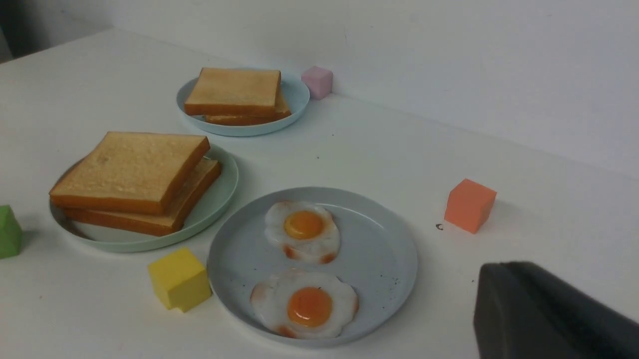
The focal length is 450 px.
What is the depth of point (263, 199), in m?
0.47
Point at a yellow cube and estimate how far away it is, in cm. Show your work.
Location: (179, 285)
Edges: (167, 255), (194, 307)
Apparent size = √((194 − 167)² + (307 − 255)²) = 59 px
Physical size ≈ 4.9 cm
Distance = focal length × physical size ÷ apparent size = 450 × 4.9 ÷ 59 = 37.4 cm
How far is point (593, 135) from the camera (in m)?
0.55
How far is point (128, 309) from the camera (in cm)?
37.8
